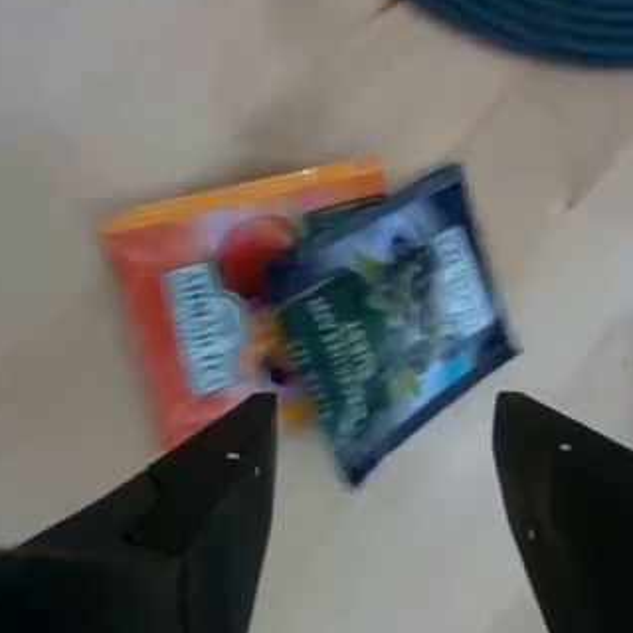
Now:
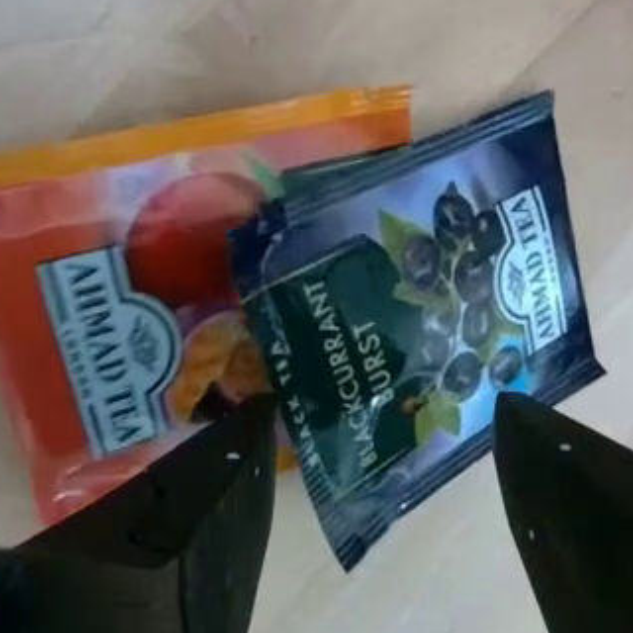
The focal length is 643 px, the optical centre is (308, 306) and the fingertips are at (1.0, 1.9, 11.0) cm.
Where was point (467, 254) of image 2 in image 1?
[416, 273]
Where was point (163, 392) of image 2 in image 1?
[237, 354]
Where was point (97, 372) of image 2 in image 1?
[196, 341]
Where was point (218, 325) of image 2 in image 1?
[269, 312]
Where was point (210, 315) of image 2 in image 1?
[266, 304]
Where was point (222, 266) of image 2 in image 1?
[268, 280]
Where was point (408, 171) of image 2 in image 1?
[372, 221]
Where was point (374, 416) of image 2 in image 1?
[362, 385]
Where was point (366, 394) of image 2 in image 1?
[354, 370]
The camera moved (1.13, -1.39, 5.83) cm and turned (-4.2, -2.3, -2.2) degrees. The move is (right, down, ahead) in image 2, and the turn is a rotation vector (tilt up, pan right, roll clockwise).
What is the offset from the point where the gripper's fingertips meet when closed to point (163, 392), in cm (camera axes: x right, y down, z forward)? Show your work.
Match in image 1: (237, 354)
Lens distortion: small
With the camera's turn undone = (237, 354) rotated by (4.2, 2.3, 2.2) degrees = (262, 304)
Disparity in x = 262 − 163 = 99 px
Pixels from centre = 262 − 308 = -46 px
Depth = (focal length × move right − pixels from centre × move ahead) / disparity = (643 × 1.13 − (-46) × 5.83) / 99 = (726.59 − (-268.18)) / 99 = 994.77 / 99 = 10.0 cm
Right of the camera = (x − centre x) × depth / focal length = (163 − 308) × 10.0 / 643 = -2.3 cm
Down from the camera = (y − centre y) × depth / focal length = (392 − 306) × 10.0 / 643 = 1.3 cm
Offset = (right, down, depth) − fingertips = (-2.3, 1.3, 10.0) − (1.0, 1.9, 11.0) = (-3.3, -0.6, -1.0) cm
Would closing now pinch that exact spot? maybe
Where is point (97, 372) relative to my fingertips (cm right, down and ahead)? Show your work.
Match in image 1: (196, 341)
Lens distortion: small
With the camera's turn undone = (196, 341) rotated by (4.2, 2.3, 2.2) degrees = (222, 290)
Disparity in x = 222 − 97 = 125 px
Pixels from centre = 222 − 308 = -86 px
Depth = (focal length × move right − pixels from centre × move ahead) / disparity = (643 × 1.13 − (-86) × 5.83) / 125 = (726.59 − (-501.38)) / 125 = 1227.97 / 125 = 9.8 cm
Right of the camera = (x − centre x) × depth / focal length = (97 − 308) × 9.8 / 643 = -3.2 cm
Down from the camera = (y − centre y) × depth / focal length = (372 − 306) × 9.8 / 643 = 1.0 cm
Offset = (right, down, depth) − fingertips = (-3.2, 1.0, 9.8) − (1.0, 1.9, 11.0) = (-4.2, -0.9, -1.2) cm
Would closing now pinch that exact spot? maybe
